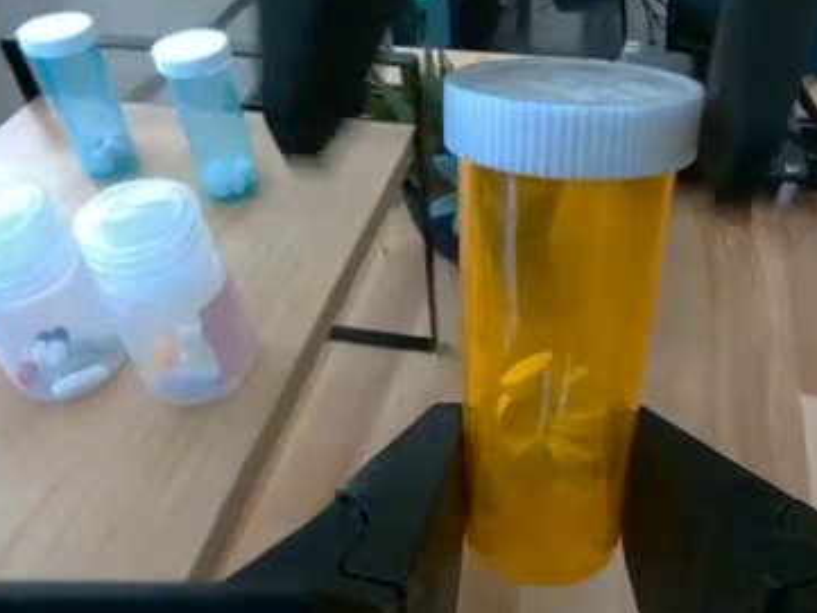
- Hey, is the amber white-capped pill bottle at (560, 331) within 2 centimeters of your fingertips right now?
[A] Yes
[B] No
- [B]
